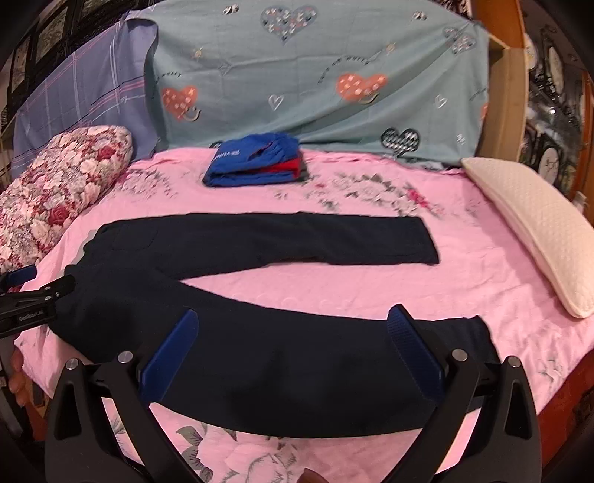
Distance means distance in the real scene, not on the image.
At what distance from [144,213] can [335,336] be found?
469 mm

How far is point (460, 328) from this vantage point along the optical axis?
0.679 feet

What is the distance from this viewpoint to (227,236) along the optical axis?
353 millimetres

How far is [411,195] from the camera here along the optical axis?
51.0 cm

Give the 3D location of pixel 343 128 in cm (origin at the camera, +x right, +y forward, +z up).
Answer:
(15.4, 63.7, 35.5)

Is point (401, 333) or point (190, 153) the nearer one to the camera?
point (401, 333)

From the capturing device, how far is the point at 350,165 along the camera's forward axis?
606 mm

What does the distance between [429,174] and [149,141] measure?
0.956 m

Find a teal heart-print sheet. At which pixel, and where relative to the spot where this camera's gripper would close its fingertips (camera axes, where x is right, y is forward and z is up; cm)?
(316, 74), offset (6.4, 41.7, 53.6)

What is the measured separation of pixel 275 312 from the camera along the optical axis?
0.237 metres

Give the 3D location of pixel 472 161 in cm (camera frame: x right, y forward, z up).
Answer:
(62.9, 58.6, 28.8)

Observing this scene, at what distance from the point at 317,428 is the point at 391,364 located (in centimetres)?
9.4

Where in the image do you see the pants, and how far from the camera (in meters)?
(260,242), 0.342 meters

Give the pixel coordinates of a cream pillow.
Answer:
[535,238]

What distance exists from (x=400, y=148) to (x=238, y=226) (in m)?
0.598

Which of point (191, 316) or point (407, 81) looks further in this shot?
point (407, 81)

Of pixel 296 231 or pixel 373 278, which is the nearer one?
pixel 373 278

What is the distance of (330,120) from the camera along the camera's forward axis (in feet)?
2.065

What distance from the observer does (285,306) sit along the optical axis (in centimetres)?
26.4

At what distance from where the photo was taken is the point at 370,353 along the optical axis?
0.642 feet
